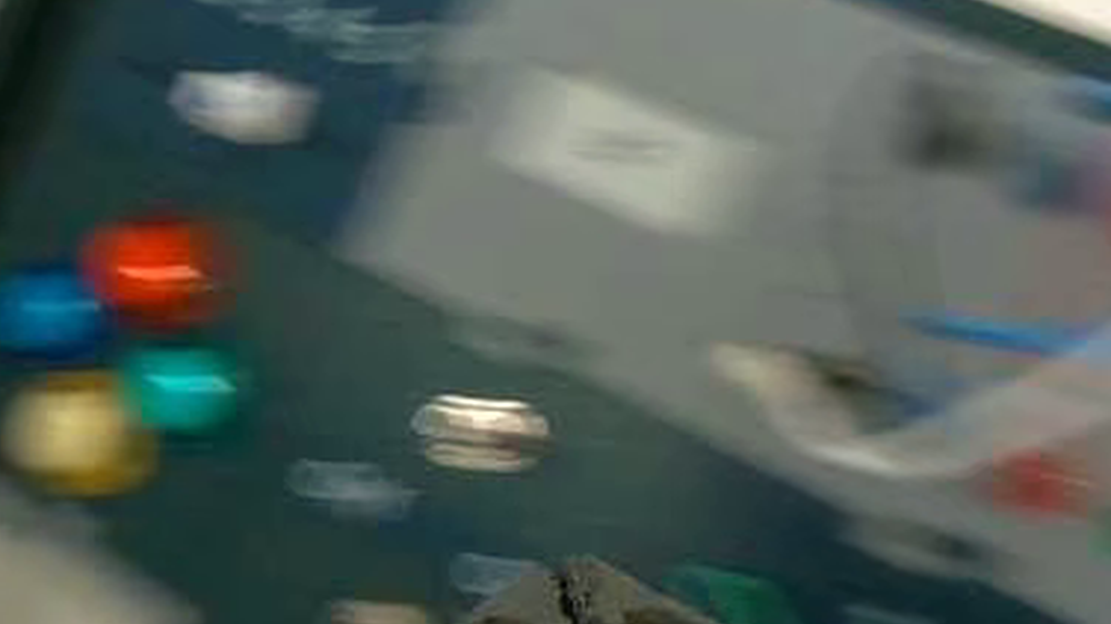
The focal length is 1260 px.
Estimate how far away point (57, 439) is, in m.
0.327
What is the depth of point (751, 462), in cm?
27.1
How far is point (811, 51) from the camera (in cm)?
27.6
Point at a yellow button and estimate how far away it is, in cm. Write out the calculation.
Position in the image: (72, 433)
Endpoints: (73, 370), (82, 497)
Apparent size = √((82 − 73)² + (497 − 370)²) = 127 px
Real size ≈ 3.3 cm
Distance from the camera = focal length × real size ÷ apparent size = 1260 × 3.3 ÷ 127 = 32.7 cm
